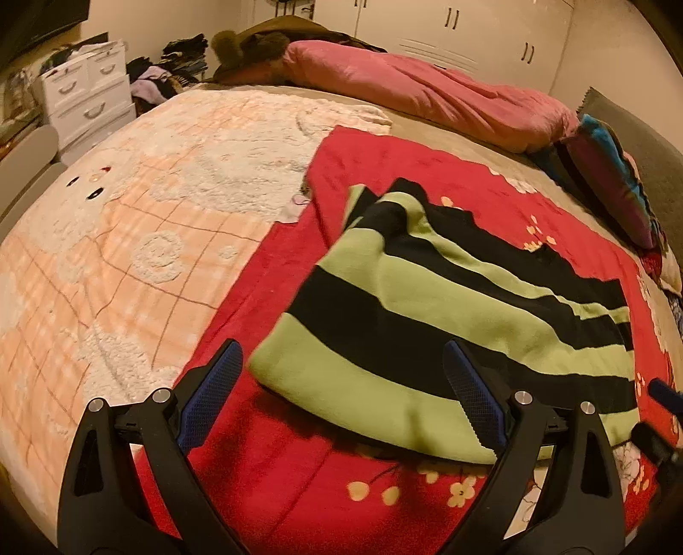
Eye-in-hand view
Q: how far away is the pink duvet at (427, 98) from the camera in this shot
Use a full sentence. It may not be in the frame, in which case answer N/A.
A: The z-distance from the camera to the pink duvet at (427, 98) is 55.8cm.
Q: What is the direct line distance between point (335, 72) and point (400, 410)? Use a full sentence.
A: The distance from point (335, 72) to point (400, 410) is 81.9cm.
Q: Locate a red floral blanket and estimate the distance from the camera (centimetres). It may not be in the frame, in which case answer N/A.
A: (299, 448), 12.5cm
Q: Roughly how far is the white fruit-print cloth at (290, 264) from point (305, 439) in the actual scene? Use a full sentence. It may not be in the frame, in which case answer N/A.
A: N/A
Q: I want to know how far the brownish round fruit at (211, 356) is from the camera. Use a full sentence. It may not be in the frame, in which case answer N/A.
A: N/A
